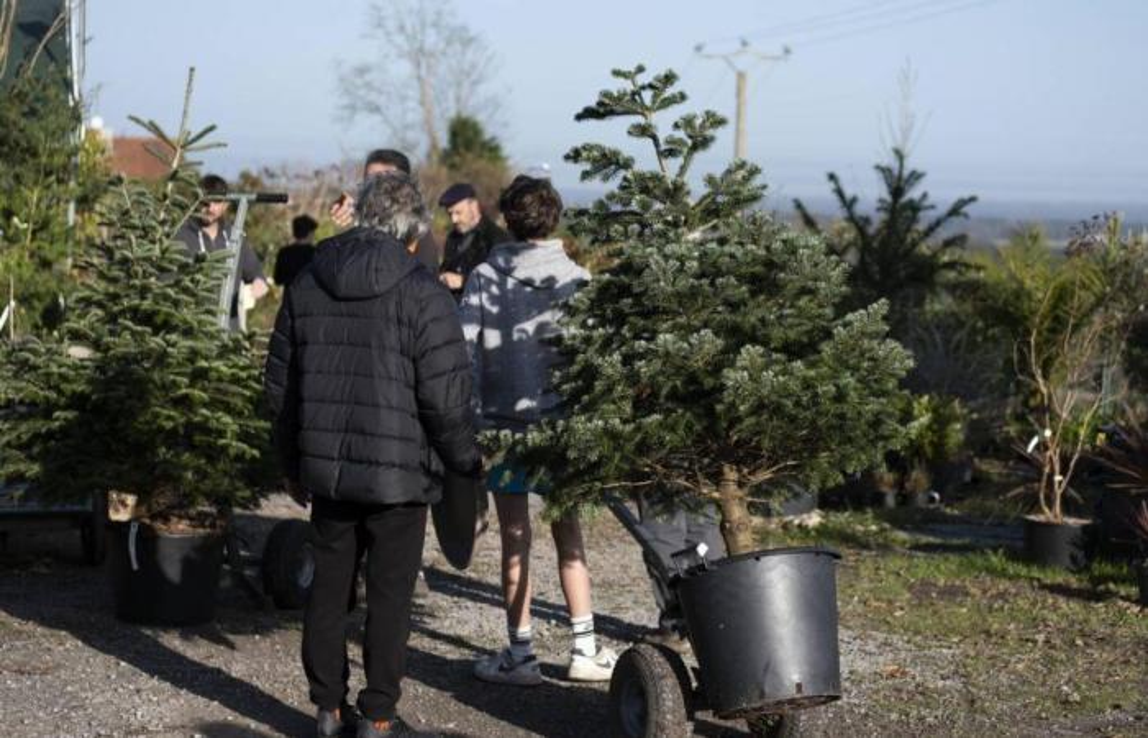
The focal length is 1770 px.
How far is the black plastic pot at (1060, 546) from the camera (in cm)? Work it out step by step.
Edge pixels: (1022, 540), (1086, 540)
Real size ≈ 34.2 cm
Size in the image = 1086 - 1022 = 64 px
Distance = focal length · real size / size in the image = 1770 · 34.2 / 64 = 945.8 cm
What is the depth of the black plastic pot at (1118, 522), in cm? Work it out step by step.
Edge pixels: (1121, 489), (1121, 558)
Real size ≈ 36.6 cm
Size in the image = 558 - 489 = 69 px
Distance = focal length · real size / size in the image = 1770 · 36.6 / 69 = 938.9 cm
